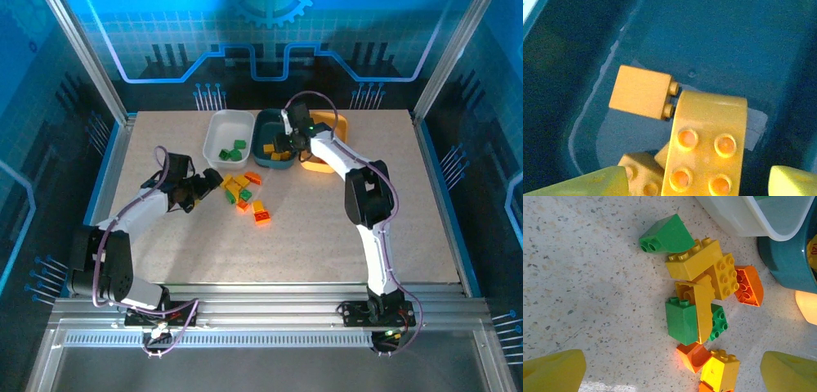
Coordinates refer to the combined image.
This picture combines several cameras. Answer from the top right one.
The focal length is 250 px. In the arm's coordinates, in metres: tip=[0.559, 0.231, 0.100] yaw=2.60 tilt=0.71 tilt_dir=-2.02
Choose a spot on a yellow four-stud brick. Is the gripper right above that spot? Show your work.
Yellow four-stud brick: at (703, 163)
Going straight down, the gripper lands at: (700, 175)
Error right in the picture ≈ 0.002 m
Error up in the picture ≈ 0.005 m
Picture right, in the arm's axes = (cos(yaw), sin(yaw)) = (cos(2.60), sin(2.60)) = (-0.857, 0.516)
Picture up, in the arm's axes = (-sin(yaw), cos(yaw)) = (-0.516, -0.857)
Move = error right · picture right + error up · picture up = 0.002 · (-0.857, 0.516) + 0.005 · (-0.516, -0.857) = (-0.004, -0.003) m
New position = tip + move = (0.559, 0.231) + (-0.004, -0.003) = (0.555, 0.228) m
Length of the move = √((-0.004)² + (-0.003)²) = 0.005 m
Lined up (within 0.02 m)? 0.005 < 0.02, so yes
